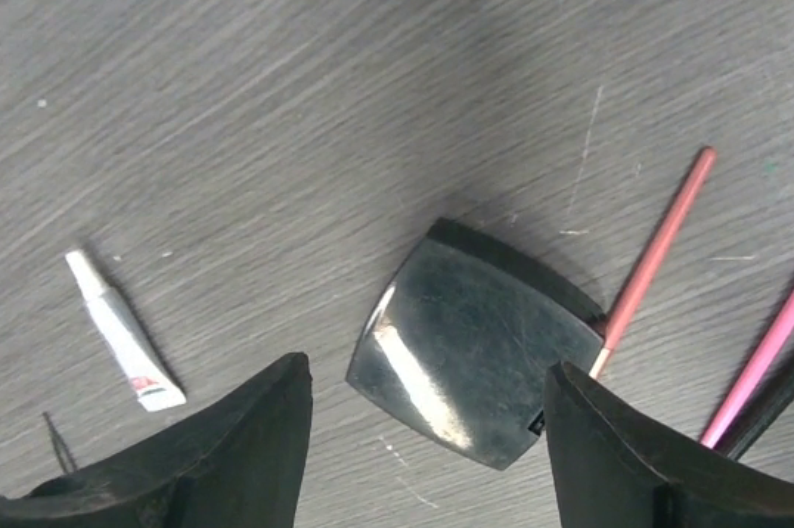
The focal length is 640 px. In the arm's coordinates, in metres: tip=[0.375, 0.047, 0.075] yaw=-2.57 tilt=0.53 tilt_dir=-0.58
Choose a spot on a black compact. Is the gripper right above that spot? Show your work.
Black compact: pixel (483, 317)
Spot straight below the gripper: (462, 300)
Gap right in the image: about 0.006 m
Gap up in the image: about -0.005 m
Image right, in the arm's axes = (cos(yaw), sin(yaw)) = (cos(-2.57), sin(-2.57)) = (-0.841, -0.541)
Image up, in the arm's axes = (-sin(yaw), cos(yaw)) = (0.541, -0.841)
Move = gap right * image right + gap up * image up = 0.006 * (-0.841, -0.541) + (-0.005) * (0.541, -0.841) = (-0.008, 0.001) m
Goal = tip + move = (0.375, 0.047) + (-0.008, 0.001) = (0.367, 0.048) m
Distance to move = sqrt((-0.008)^2 + 0.001^2) = 0.008 m
Lined up (within 0.02 m)? 0.008 < 0.02, so yes
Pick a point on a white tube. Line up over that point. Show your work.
White tube: pixel (161, 394)
Spot straight below the gripper: (462, 300)
Gap right in the image: about -0.124 m
Gap up in the image: about -0.059 m
Image right, in the arm's axes = (cos(yaw), sin(yaw)) = (cos(-2.57), sin(-2.57)) = (-0.841, -0.541)
Image up, in the arm's axes = (-sin(yaw), cos(yaw)) = (0.541, -0.841)
Move = gap right * image right + gap up * image up = -0.124 * (-0.841, -0.541) + (-0.059) * (0.541, -0.841) = (0.072, 0.117) m
Goal = tip + move = (0.375, 0.047) + (0.072, 0.117) = (0.447, 0.164) m
Distance to move = sqrt(0.072^2 + 0.117^2) = 0.137 m
Lined up before moving (within 0.02 m)? 0.137 >= 0.02, so no
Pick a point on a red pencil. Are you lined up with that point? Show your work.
Red pencil: pixel (660, 244)
Spot straight below the gripper: (462, 300)
Gap right in the image: about 0.056 m
Gap up in the image: about 0.016 m
Image right, in the arm's axes = (cos(yaw), sin(yaw)) = (cos(-2.57), sin(-2.57)) = (-0.841, -0.541)
Image up, in the arm's axes = (-sin(yaw), cos(yaw)) = (0.541, -0.841)
Move = gap right * image right + gap up * image up = 0.056 * (-0.841, -0.541) + 0.016 * (0.541, -0.841) = (-0.038, -0.044) m
Goal = tip + move = (0.375, 0.047) + (-0.038, -0.044) = (0.337, 0.003) m
Distance to move = sqrt((-0.038)^2 + (-0.044)^2) = 0.058 m
Lined up (within 0.02 m)? 0.058 >= 0.02, so no
